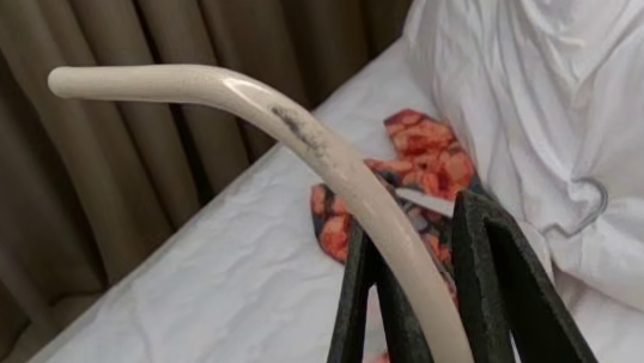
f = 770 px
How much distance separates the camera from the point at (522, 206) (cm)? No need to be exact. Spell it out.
one hundred centimetres
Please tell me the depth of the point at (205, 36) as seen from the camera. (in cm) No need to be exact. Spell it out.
one hundred eighty-seven centimetres
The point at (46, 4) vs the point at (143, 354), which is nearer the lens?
the point at (143, 354)
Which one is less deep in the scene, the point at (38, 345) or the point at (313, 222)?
the point at (313, 222)
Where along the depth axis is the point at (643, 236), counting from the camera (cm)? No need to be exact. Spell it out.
eighty-eight centimetres
